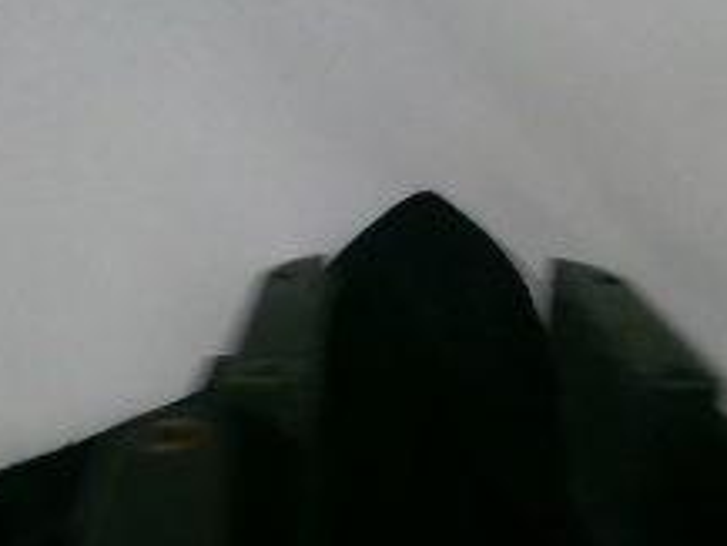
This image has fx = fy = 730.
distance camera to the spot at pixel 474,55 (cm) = 14
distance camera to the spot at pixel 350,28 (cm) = 14
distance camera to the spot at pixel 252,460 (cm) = 7
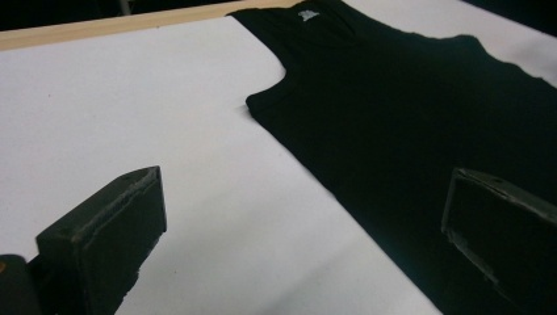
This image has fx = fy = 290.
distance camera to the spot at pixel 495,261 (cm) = 7
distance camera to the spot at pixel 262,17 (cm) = 41
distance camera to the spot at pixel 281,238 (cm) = 18
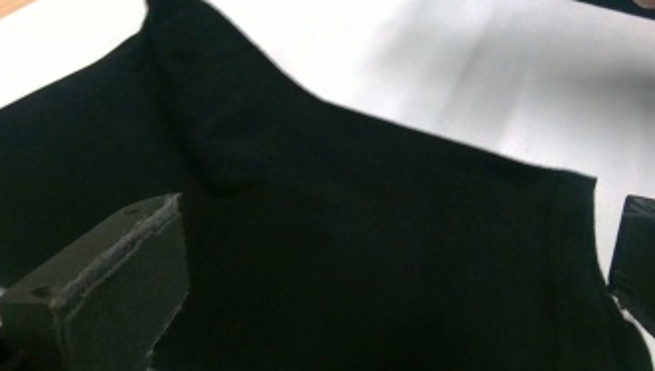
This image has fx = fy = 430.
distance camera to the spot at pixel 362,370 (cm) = 17
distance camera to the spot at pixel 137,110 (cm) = 27
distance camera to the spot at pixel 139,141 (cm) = 25
